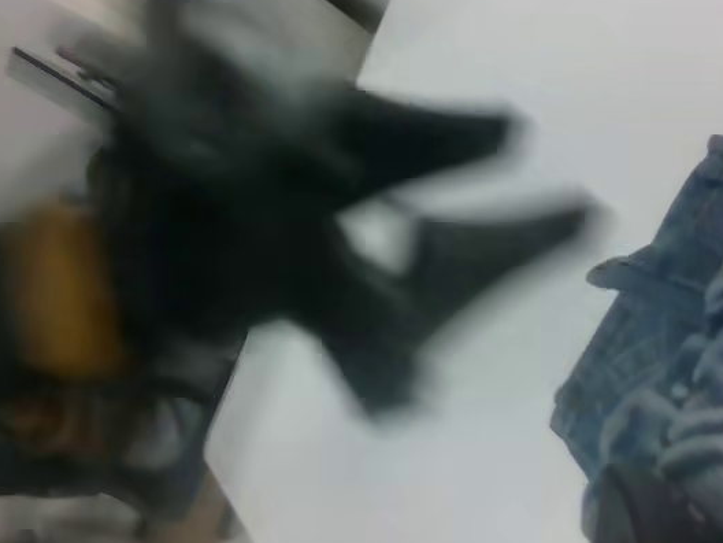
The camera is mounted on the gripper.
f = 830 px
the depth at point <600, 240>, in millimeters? 526 mm
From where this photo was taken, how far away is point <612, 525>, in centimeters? 10.5 cm
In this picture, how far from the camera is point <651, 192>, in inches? 19.9 in
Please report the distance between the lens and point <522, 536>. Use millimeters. 480 mm
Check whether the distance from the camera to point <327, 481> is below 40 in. yep
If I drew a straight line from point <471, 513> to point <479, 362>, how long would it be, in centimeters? 10.3 cm
